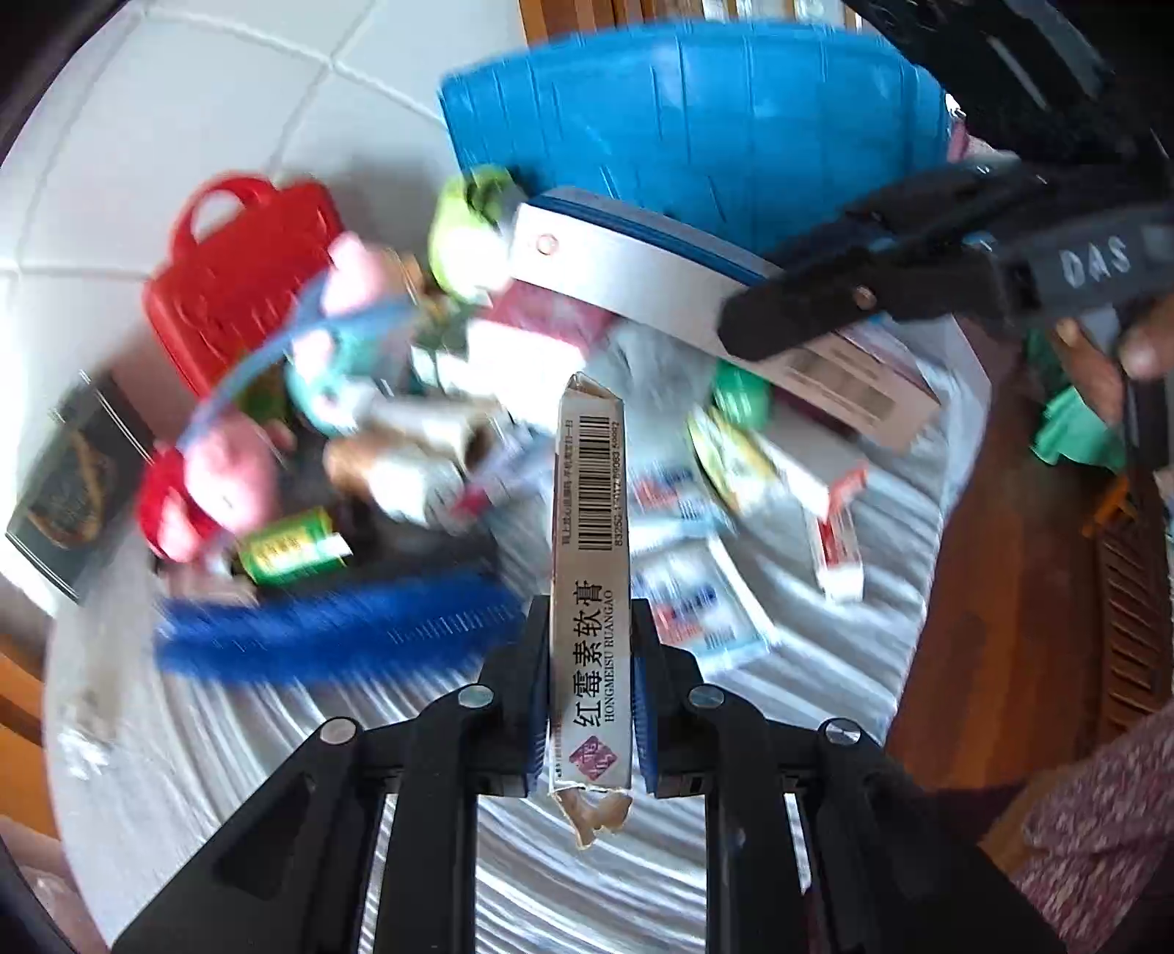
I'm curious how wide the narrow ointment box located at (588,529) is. ~2.0 centimeters.
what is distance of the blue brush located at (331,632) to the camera ~24.7 centimeters.
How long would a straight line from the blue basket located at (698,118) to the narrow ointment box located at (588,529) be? ~35.2 centimeters.
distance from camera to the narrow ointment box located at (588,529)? ~11.8 centimeters.
